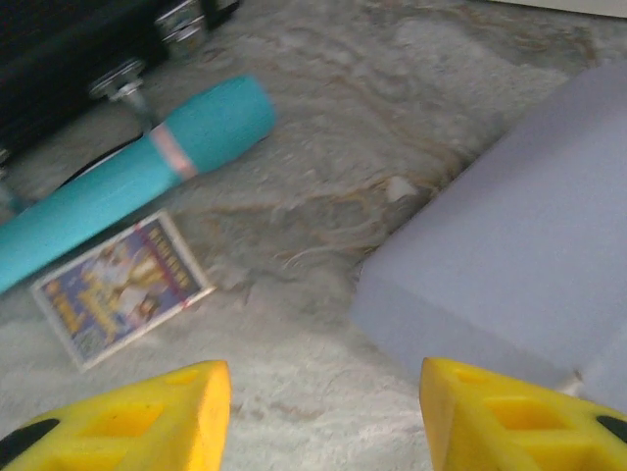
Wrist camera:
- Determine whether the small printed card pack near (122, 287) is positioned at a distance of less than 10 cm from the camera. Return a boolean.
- false
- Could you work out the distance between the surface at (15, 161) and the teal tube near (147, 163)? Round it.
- 9 cm
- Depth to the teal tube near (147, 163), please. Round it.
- 22 cm
